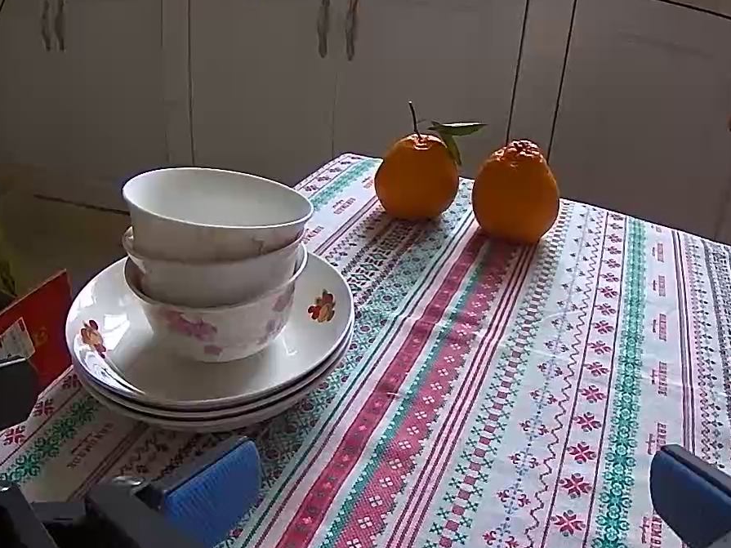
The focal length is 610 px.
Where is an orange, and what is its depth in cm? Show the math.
Position in the image: (516, 193)
Edges: (492, 154), (537, 240)
Span in the image = √((537 − 492)² + (240 − 154)²) = 97 px
Real span ≈ 8.8 cm
Distance = focal length × real span / span in the image = 610 × 8.8 / 97 = 55.3 cm
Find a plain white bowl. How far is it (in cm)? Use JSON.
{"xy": [198, 285], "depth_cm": 29.0}
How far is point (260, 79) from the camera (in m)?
1.22
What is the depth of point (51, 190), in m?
1.51
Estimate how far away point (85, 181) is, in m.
1.46
